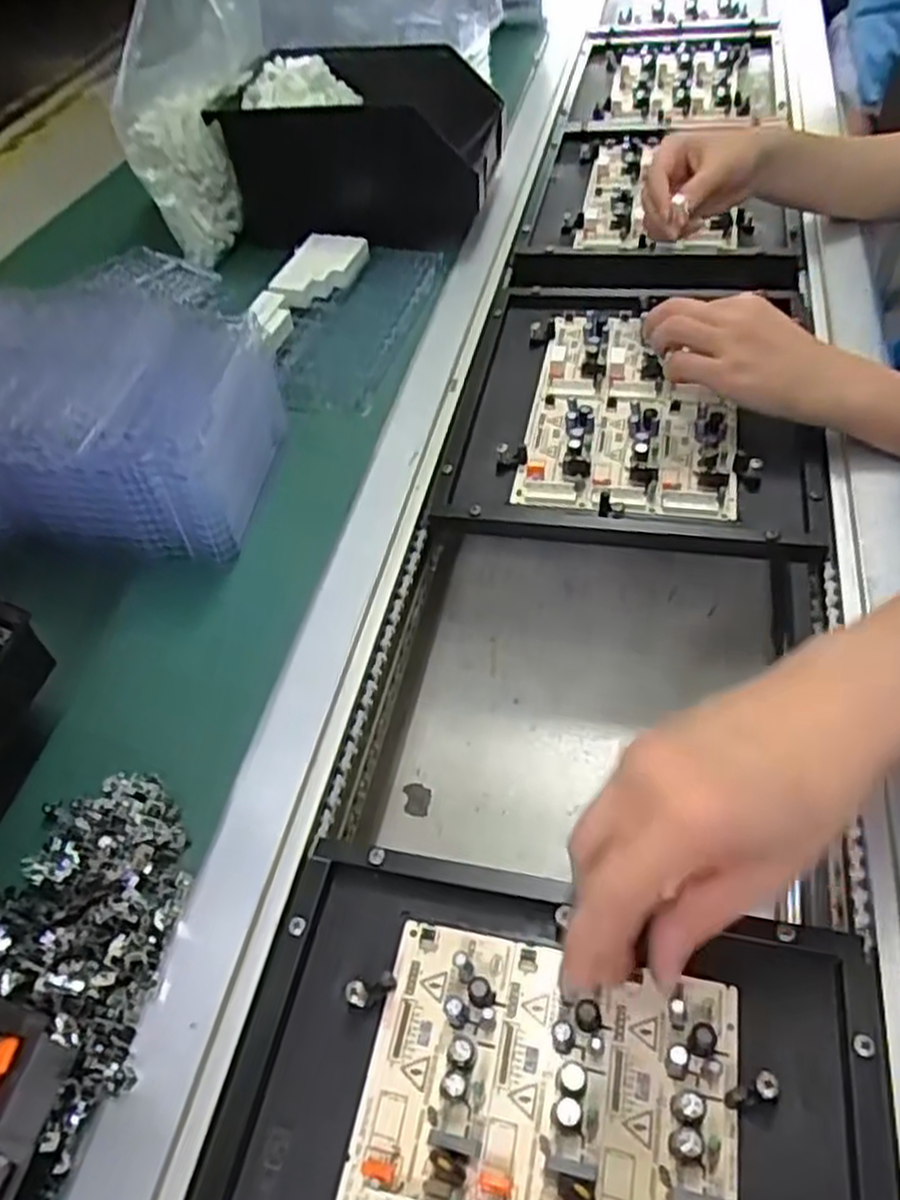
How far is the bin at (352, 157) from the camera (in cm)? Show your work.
Opposite edges: (201, 115), (504, 115)
Actual size: about 27.8 cm
Size in the image = 504 - 201 = 303 px
Focal length: about 790 px
Depth = focal length * actual size / size in the image = 790 * 27.8 / 303 = 72.5 cm
